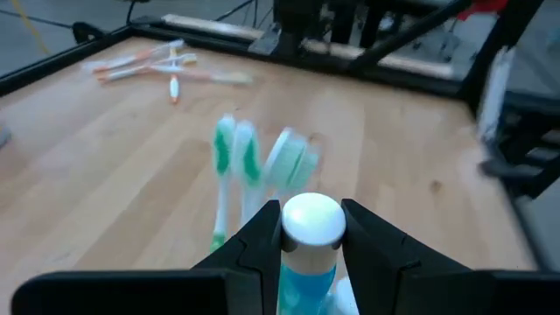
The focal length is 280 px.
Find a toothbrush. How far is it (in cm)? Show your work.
Pixel: (246, 165)
Edge pixels: (236, 174), (260, 173)
Apparent size = sqrt((260 - 236)^2 + (174 - 173)^2) = 24 px
Real size ≈ 1.2 cm
Distance from the camera = focal length * real size / apparent size = 280 * 1.2 / 24 = 14.0 cm
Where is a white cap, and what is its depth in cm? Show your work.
Pixel: (313, 220)
Edge pixels: (313, 192), (313, 274)
Apparent size = 274 - 192 = 82 px
Real size ≈ 2.9 cm
Distance from the camera = focal length * real size / apparent size = 280 * 2.9 / 82 = 9.9 cm
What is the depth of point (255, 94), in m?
0.493
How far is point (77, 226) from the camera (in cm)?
27.6
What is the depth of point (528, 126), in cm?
52.9
